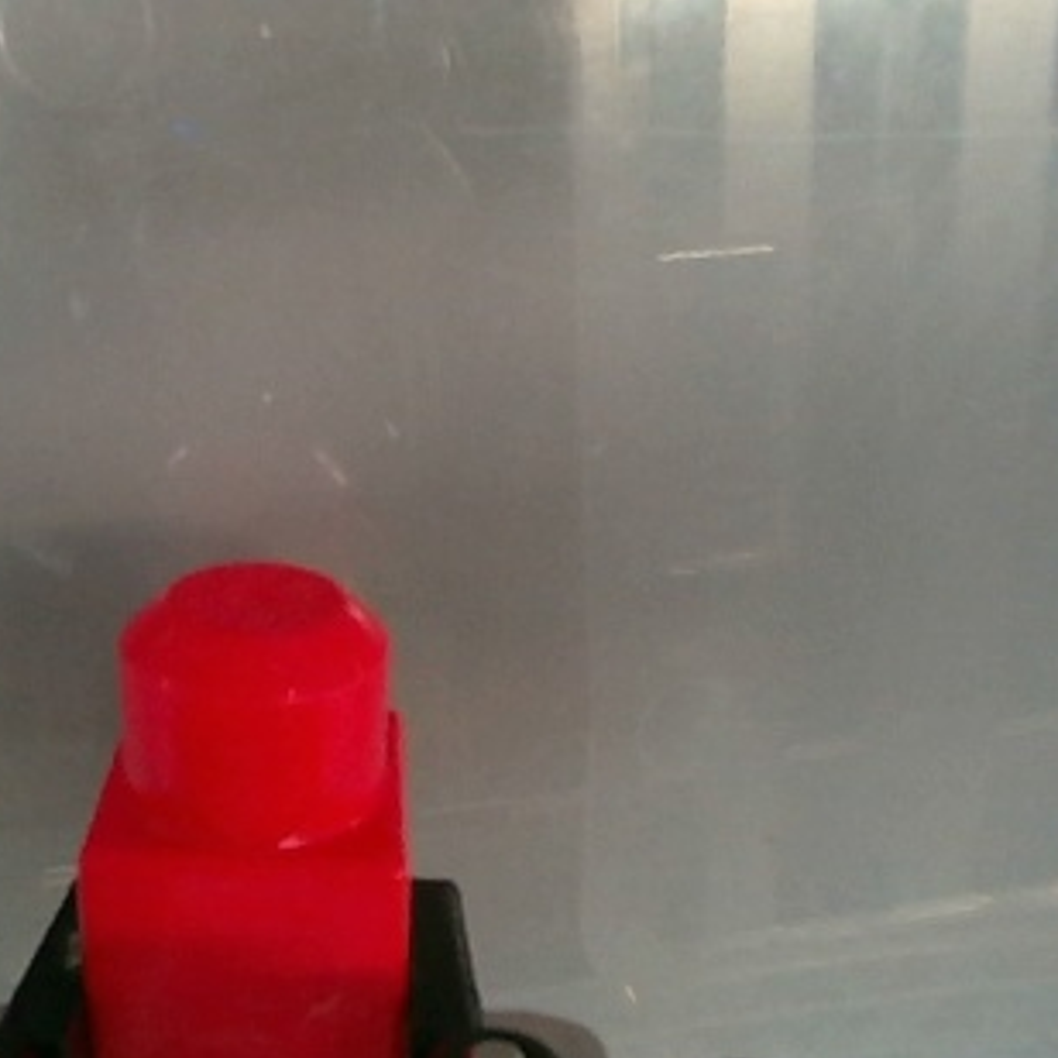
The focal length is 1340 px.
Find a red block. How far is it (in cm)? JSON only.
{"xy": [245, 860], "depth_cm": 12.2}
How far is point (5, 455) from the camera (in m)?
0.156
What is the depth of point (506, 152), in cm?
14.8
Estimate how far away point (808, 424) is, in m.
0.161
